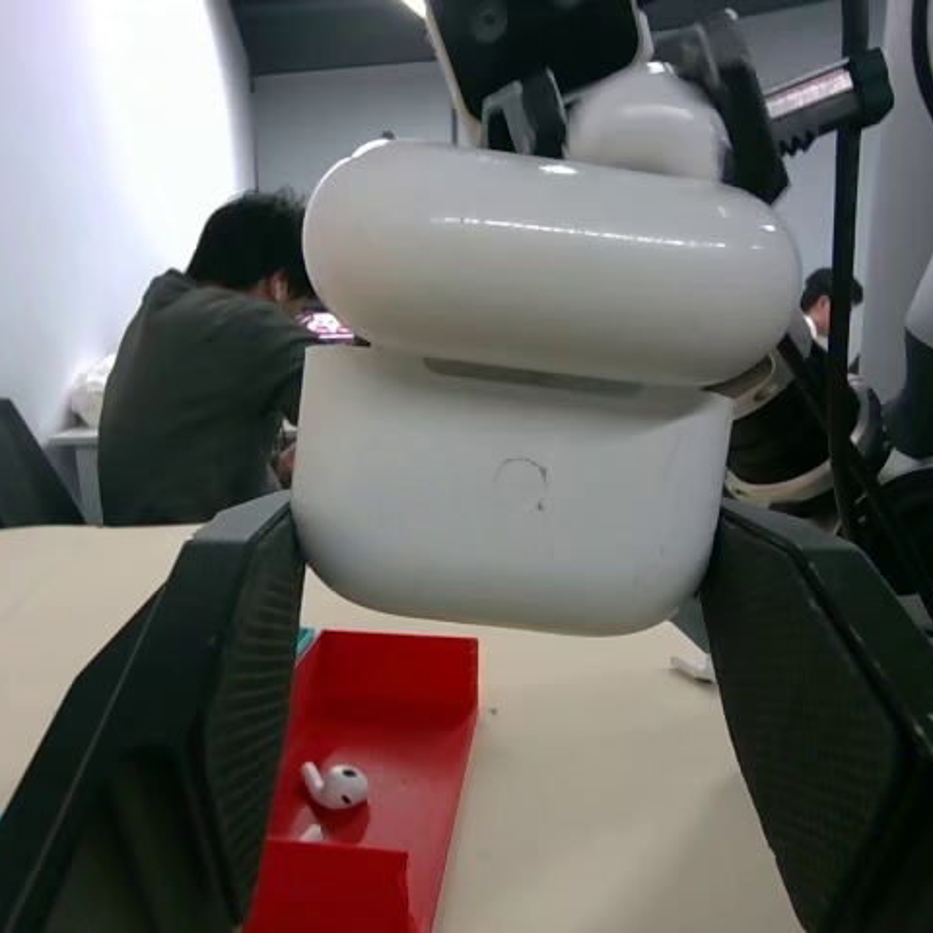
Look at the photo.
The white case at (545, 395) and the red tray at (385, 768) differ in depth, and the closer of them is the white case.
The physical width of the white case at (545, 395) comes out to 2.0 inches.
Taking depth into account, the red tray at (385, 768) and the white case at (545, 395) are 10.7 inches apart.
